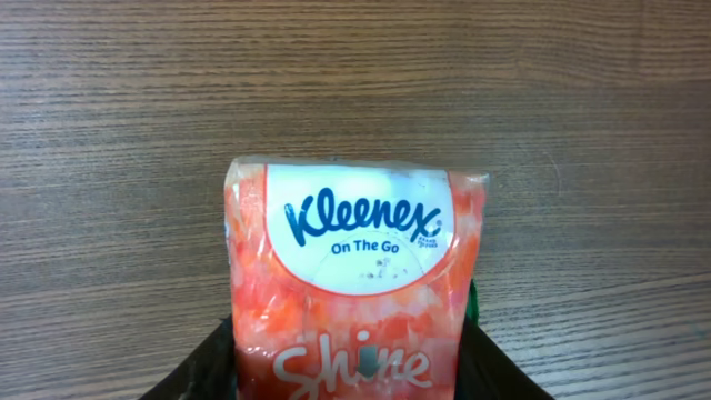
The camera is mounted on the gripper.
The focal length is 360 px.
<question>Which is farther from the spot the photo was taken from, pixel (299, 366) or pixel (423, 28)?</question>
<answer>pixel (423, 28)</answer>
<question>Depth to pixel (82, 299), please. Round it.</question>
<answer>17 centimetres</answer>
<question>Depth of pixel (588, 66) from the viewer? Round it.</question>
<answer>20 centimetres</answer>
<question>In this image, which is closer: pixel (190, 46) or pixel (622, 343)?</question>
<answer>pixel (190, 46)</answer>
